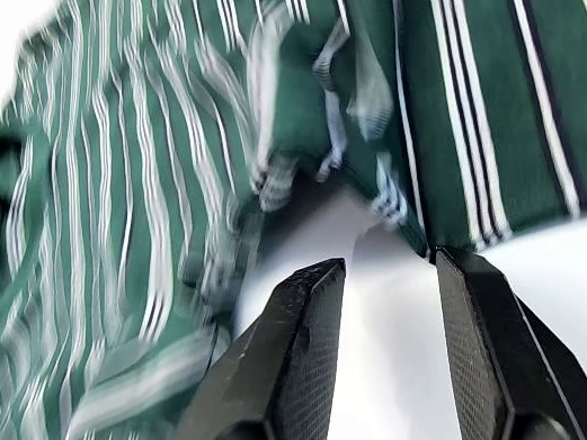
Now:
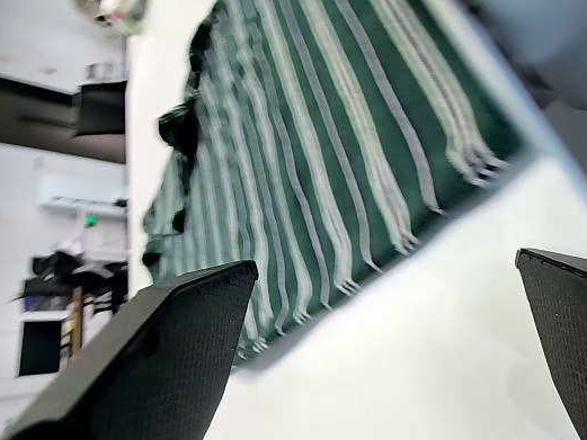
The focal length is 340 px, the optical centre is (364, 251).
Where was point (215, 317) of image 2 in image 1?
on the gripper
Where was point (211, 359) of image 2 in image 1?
on the gripper
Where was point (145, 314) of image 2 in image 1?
on the gripper
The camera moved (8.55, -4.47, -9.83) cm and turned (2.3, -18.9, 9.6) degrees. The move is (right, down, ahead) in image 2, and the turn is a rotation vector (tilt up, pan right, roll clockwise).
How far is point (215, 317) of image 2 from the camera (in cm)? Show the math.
Same point in image 1: it moves with the camera, so can't triangulate
Estimated depth ≈ 8.0 cm
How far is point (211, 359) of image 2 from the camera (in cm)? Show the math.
Same point in image 1: it moves with the camera, so can't triangulate
Estimated depth ≈ 7.7 cm
